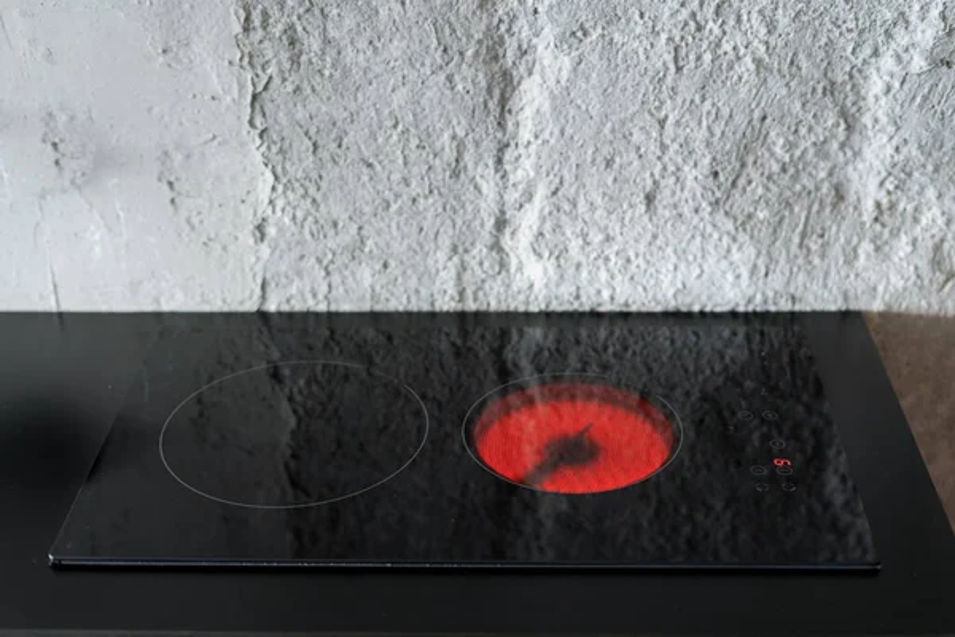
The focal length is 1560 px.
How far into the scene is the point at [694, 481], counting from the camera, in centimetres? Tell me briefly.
The point at [694, 481] is at a depth of 102.7 cm.
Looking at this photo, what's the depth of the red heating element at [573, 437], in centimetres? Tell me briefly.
The red heating element at [573, 437] lies at roughly 108.1 cm from the camera.
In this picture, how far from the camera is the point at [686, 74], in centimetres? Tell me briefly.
The camera sees the point at [686, 74] at a depth of 113.4 cm.
